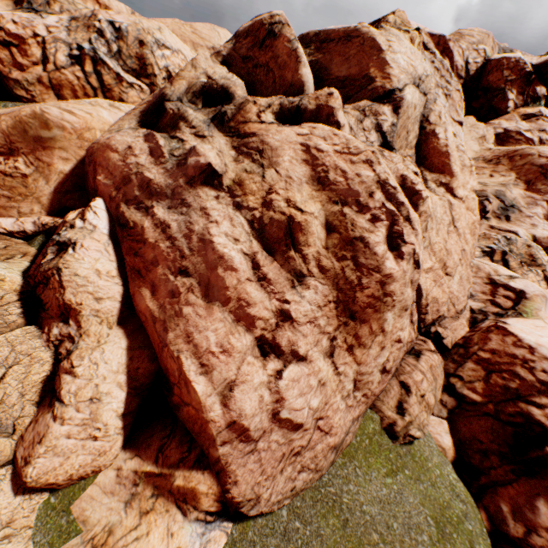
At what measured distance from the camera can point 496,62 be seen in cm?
2241

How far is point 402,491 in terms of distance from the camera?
5.59 metres

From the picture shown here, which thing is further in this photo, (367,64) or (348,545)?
(367,64)

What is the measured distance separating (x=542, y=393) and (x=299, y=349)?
6.00 metres

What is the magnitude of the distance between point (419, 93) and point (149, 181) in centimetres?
889

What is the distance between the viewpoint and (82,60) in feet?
145

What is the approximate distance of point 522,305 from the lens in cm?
927

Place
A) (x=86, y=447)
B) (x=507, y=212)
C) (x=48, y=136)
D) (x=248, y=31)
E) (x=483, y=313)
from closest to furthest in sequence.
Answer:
(x=86, y=447)
(x=48, y=136)
(x=248, y=31)
(x=483, y=313)
(x=507, y=212)

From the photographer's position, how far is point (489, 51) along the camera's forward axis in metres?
23.8

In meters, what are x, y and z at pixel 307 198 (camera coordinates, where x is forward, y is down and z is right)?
(5.69, -1.57, 0.70)

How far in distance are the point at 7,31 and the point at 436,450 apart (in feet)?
230

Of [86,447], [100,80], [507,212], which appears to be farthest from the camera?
[100,80]

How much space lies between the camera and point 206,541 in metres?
4.71

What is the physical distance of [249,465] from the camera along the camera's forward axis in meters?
4.86

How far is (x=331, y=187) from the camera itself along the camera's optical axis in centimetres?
567

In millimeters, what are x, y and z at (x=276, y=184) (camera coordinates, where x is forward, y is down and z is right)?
(5633, -1839, 44)

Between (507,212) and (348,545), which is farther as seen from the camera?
(507,212)

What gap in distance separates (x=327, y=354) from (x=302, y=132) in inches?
194

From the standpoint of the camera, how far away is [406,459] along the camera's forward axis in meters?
5.94

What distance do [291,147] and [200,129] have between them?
224 cm

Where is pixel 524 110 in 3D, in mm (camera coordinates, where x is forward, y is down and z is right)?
(21016, -12511, 19210)

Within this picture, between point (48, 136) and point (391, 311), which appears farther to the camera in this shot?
point (48, 136)

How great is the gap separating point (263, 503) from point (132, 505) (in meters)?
2.29
